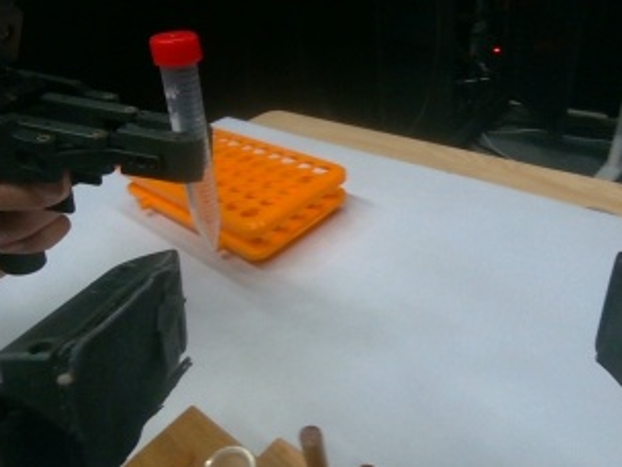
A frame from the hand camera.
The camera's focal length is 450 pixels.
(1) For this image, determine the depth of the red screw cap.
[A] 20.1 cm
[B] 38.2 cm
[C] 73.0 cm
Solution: [A]
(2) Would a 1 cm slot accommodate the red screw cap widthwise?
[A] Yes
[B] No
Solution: [B]
